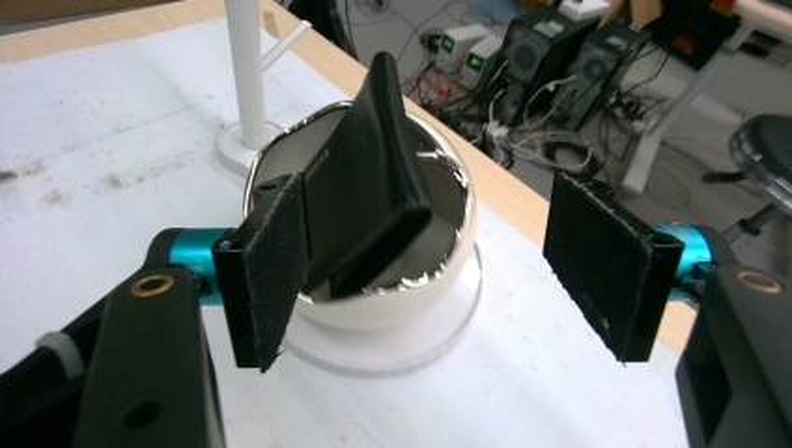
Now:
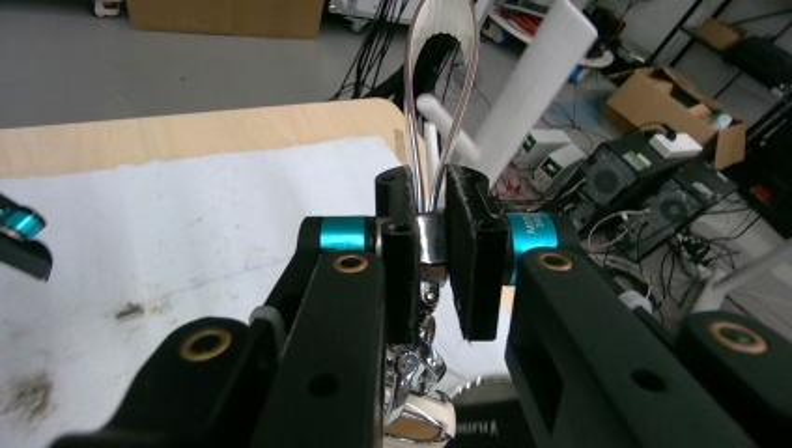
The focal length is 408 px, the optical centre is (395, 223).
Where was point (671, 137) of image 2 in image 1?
[578, 1]
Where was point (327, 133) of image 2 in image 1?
[190, 22]
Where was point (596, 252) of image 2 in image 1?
[532, 131]
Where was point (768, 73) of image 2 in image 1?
out of view
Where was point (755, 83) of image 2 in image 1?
out of view
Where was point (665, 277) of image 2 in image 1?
[604, 139]
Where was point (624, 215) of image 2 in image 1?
[551, 87]
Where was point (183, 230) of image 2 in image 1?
[46, 112]
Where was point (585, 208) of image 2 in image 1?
[512, 90]
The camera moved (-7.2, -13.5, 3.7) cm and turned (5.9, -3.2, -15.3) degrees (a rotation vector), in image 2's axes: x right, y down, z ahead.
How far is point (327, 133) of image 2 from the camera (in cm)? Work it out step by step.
In image 1: (190, 22)
Lens distortion: small
With the camera's turn undone = (190, 22) rotated by (-5.9, 3.2, 15.3) degrees = (277, 35)
Parallax in y = 35 - 133 = -98 px
Pixels from centre = 35 - 223 = -188 px
Depth = (focal length * move down - pixels from centre * move ahead) / parallax = (408 * (-13.5) - (-188) * 3.7) / (-98) = (-5508 - (-695.6)) / (-98) = -4812.4 / (-98) = 49.1 cm
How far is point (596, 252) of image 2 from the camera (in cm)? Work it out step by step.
In image 1: (532, 131)
Lens distortion: small
With the camera's turn undone = (532, 131) rotated by (-5.9, 3.2, 15.3) degrees = (570, 215)
Parallax in y = 215 - 252 = -37 px
Pixels from centre = 215 - 223 = -8 px
Depth = (focal length * move down - pixels from centre * move ahead) / parallax = (408 * (-13.5) - (-8) * 3.7) / (-37) = (-5508 - (-29.6)) / (-37) = -5478.4 / (-37) = 148.1 cm
